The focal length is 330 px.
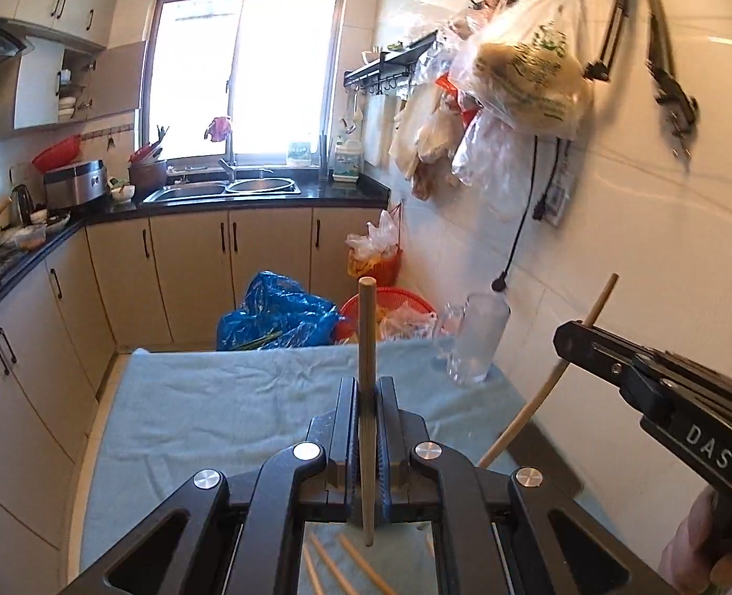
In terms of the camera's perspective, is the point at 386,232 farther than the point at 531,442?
Yes

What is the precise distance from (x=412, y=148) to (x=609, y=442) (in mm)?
984

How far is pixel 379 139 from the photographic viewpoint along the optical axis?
4.586 ft

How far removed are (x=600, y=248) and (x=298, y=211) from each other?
117.0cm

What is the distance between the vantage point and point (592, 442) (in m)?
0.483

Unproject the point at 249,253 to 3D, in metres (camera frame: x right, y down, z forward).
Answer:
(-0.517, -0.196, 1.375)

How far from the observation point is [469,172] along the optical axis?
653mm

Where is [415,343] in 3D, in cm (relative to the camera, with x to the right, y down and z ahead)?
(10.1, 9.4, 65.2)

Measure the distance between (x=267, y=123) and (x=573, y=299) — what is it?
180.1 centimetres

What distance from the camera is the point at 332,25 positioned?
142.0cm

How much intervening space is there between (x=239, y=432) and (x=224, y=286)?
113.2 centimetres

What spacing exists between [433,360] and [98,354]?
5.011 ft

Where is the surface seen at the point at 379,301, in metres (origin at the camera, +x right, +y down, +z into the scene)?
(0.043, 0.014, 1.056)

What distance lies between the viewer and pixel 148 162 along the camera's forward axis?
1277 mm

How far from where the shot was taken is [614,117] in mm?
388

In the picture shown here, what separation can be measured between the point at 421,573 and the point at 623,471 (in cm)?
44.1

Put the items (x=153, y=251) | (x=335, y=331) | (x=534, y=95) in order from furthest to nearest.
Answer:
(x=153, y=251)
(x=335, y=331)
(x=534, y=95)

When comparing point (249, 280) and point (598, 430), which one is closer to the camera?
point (598, 430)

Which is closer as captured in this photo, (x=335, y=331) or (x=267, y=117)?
(x=335, y=331)

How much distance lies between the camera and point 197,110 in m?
1.482

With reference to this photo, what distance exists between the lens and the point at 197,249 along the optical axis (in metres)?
1.283

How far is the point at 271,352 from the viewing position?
572 mm

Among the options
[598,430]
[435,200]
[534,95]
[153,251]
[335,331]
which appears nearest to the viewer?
[534,95]
